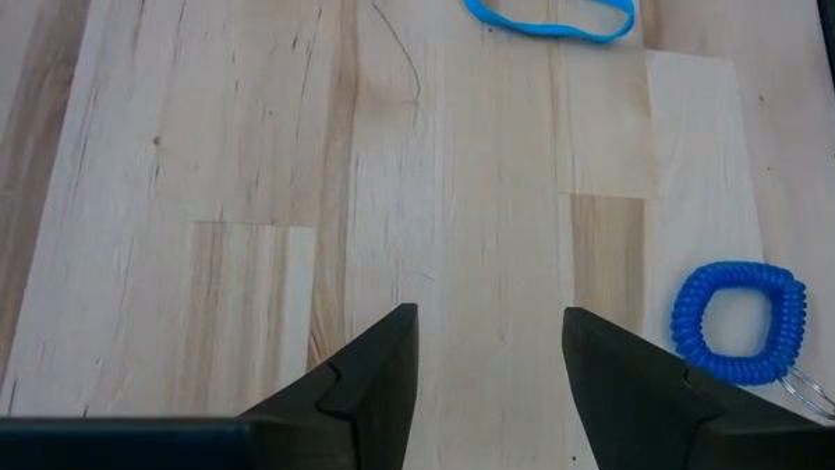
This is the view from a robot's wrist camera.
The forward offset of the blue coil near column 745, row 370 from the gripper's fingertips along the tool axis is 0.042 m.
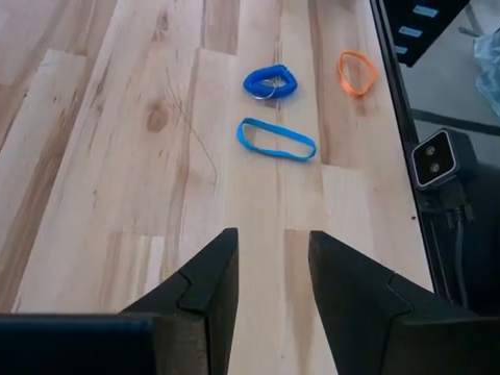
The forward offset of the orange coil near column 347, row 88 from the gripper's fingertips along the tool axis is 0.293 m.
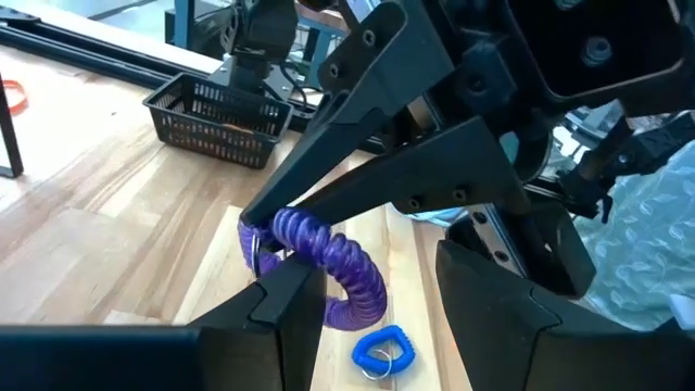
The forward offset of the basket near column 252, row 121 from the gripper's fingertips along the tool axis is 0.413 m.
